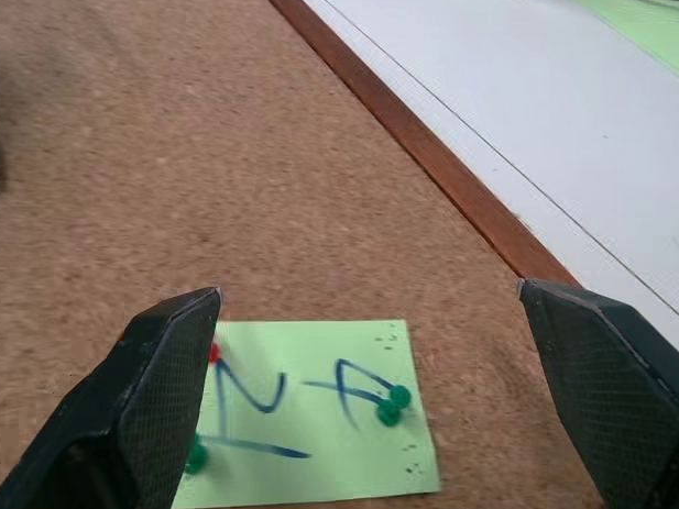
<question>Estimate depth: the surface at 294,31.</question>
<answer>24.1 centimeters.</answer>
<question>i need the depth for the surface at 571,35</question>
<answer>30.8 centimeters.</answer>
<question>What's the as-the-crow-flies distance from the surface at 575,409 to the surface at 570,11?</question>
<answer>35.3 centimeters.</answer>
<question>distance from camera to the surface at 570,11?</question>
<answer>32.9 centimeters.</answer>
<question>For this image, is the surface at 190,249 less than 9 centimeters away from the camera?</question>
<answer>Nope.</answer>
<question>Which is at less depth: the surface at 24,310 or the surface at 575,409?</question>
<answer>The surface at 575,409.</answer>
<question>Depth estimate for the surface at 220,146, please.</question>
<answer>18.3 centimeters.</answer>
